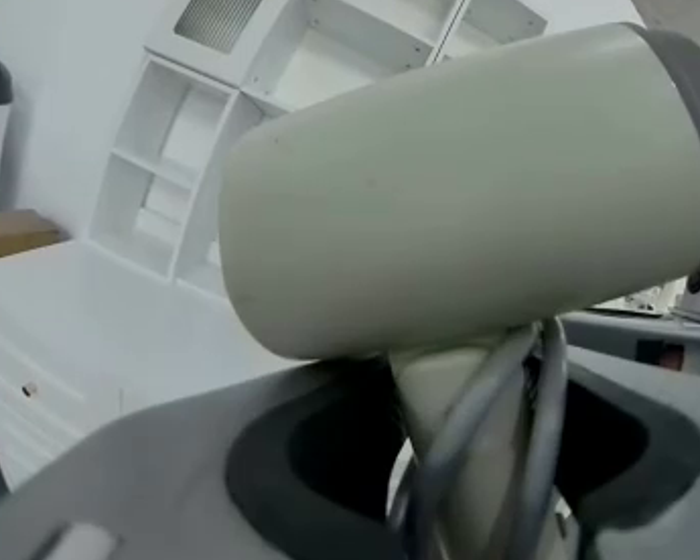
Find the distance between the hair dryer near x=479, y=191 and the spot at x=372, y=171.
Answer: 25 millimetres
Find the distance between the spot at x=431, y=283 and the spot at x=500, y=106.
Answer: 45 millimetres
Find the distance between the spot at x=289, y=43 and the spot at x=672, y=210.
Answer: 1003 millimetres
